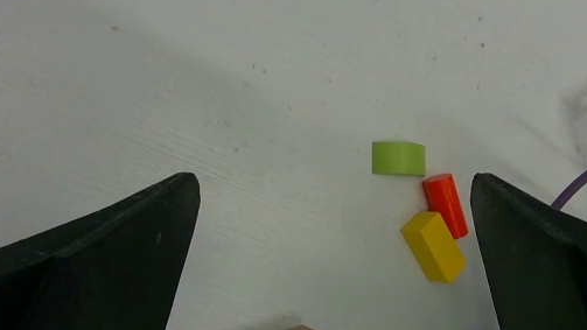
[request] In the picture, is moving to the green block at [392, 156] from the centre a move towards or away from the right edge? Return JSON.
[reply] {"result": "towards"}
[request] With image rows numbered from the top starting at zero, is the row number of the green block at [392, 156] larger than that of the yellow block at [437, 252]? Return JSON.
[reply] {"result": "no"}
